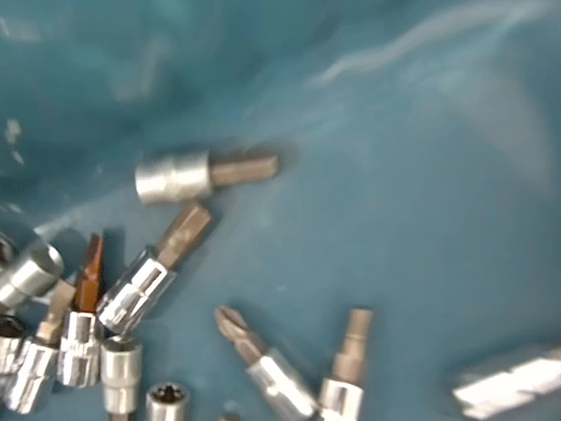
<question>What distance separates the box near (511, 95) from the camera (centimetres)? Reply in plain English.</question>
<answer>The camera sees the box near (511, 95) at a depth of 10.2 centimetres.</answer>
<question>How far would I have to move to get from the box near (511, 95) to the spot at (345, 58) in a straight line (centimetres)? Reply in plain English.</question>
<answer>A string stretched from the box near (511, 95) to the spot at (345, 58) would measure 3.7 centimetres.</answer>
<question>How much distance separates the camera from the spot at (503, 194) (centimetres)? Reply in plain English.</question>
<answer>The spot at (503, 194) has a depth from the camera of 10.3 centimetres.</answer>
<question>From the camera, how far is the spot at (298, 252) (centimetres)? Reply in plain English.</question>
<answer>The spot at (298, 252) appears at a camera distance of 10.8 centimetres.</answer>
